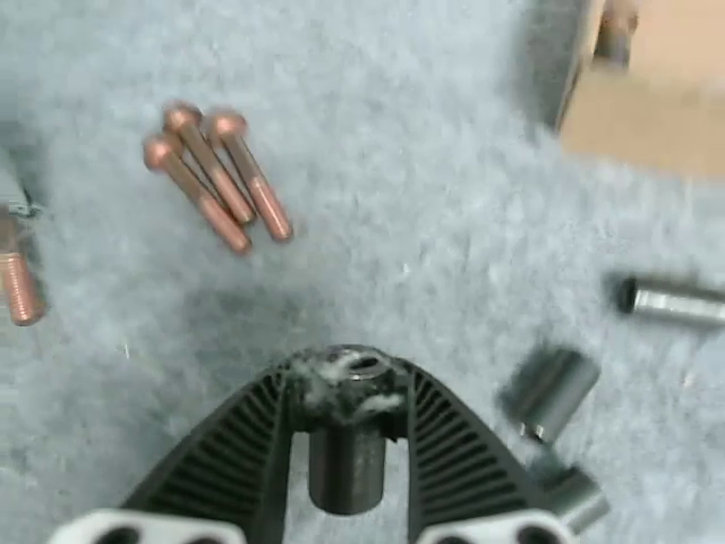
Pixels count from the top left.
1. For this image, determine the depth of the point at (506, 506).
3.2 inches.
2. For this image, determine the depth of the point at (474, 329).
8.3 inches.
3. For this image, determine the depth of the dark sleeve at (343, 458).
4.4 inches.
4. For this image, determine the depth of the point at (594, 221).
9.1 inches.
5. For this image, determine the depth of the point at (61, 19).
12.2 inches.
